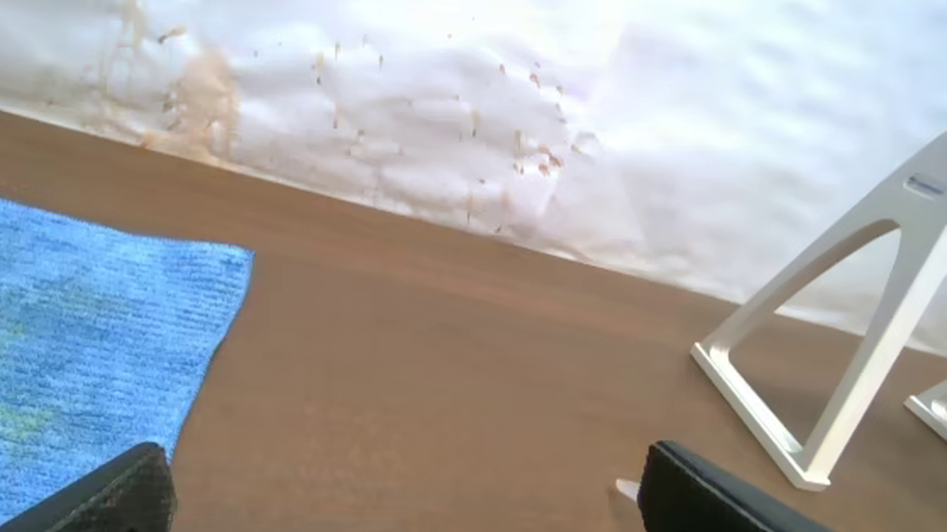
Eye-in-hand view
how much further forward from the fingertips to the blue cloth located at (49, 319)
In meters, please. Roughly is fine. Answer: 0.19
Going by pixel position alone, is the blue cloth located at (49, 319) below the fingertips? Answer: no
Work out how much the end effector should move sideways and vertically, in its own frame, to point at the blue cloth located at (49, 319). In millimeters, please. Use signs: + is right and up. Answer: -213, -92
